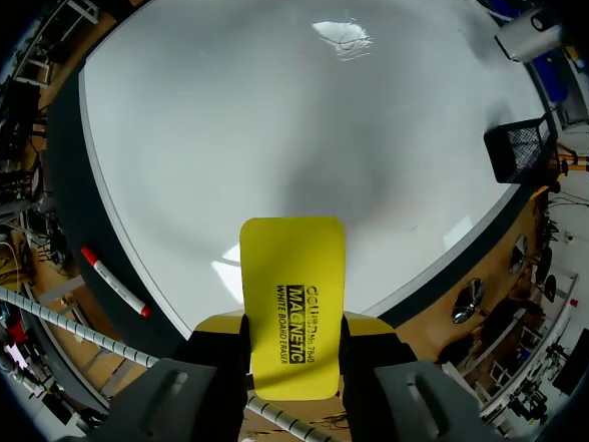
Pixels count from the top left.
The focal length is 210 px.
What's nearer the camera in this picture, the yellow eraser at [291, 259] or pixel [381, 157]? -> The yellow eraser at [291, 259]
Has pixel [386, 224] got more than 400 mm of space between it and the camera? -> No
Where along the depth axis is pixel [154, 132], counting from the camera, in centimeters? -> ~17.4 cm
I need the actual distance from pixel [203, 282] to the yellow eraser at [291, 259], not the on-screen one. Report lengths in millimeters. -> ~150 mm
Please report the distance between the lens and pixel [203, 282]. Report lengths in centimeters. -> ~19.7 cm
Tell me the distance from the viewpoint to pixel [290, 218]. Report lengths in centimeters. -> ~9.0 cm
